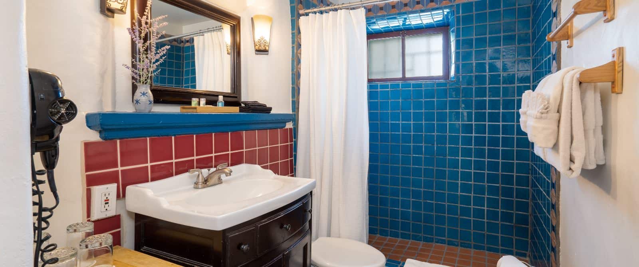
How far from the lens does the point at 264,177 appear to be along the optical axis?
6.05 feet

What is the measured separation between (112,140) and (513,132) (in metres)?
2.63

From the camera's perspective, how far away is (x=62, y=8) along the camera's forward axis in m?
1.20

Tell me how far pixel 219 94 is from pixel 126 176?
2.38 feet

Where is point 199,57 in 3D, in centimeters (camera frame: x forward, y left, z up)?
(181, 66, 42)

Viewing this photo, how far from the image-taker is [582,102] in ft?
3.39

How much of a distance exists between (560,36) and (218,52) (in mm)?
1706

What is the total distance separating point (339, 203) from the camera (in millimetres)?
2336

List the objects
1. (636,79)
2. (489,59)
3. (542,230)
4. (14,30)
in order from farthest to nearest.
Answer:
(489,59)
(542,230)
(636,79)
(14,30)

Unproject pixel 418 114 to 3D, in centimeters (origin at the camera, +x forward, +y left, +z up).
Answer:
(283, -85, 17)

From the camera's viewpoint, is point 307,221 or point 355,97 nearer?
point 307,221

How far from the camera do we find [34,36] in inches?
44.1

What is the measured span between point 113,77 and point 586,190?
1932mm

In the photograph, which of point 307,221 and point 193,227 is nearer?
point 193,227

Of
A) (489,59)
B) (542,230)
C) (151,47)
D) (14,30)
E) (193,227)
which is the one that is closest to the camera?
(14,30)

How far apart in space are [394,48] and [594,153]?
2.25m

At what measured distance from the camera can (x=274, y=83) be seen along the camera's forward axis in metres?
2.39

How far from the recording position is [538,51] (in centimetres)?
220

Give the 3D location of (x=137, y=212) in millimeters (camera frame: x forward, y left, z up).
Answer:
(1330, 735, -319)

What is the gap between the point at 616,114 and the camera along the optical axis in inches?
37.8

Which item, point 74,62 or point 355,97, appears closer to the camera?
point 74,62

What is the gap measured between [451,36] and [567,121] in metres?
1.98

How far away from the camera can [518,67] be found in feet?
8.17
